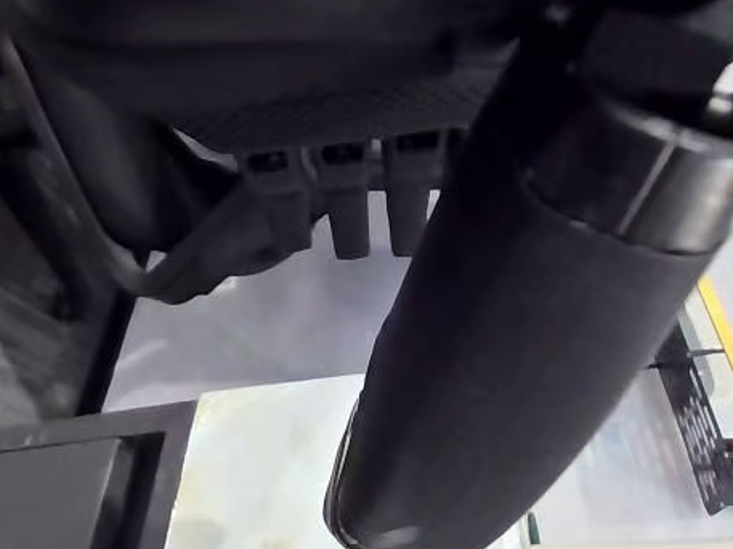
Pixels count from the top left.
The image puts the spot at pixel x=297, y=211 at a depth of 127 millimeters.
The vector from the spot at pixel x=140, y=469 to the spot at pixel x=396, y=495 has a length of 221 millimeters.
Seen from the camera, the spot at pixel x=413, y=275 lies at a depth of 61 millimeters.
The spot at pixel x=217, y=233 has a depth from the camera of 537 millimeters.
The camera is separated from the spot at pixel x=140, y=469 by 242 millimeters.
